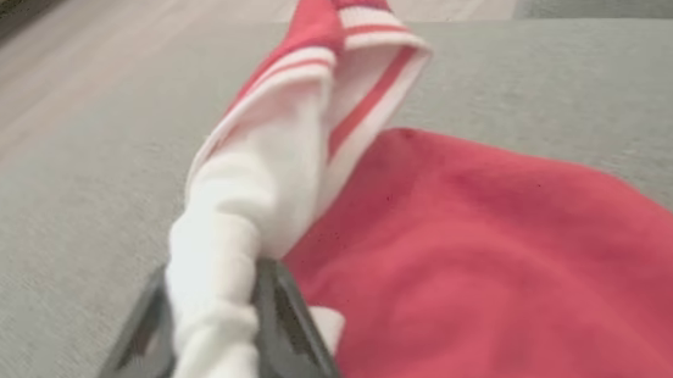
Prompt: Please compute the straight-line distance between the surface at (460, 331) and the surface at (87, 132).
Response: 29.8 centimetres

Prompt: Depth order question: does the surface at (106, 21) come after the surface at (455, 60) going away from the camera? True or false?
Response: True

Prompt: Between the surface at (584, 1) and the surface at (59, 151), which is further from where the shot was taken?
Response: The surface at (584, 1)

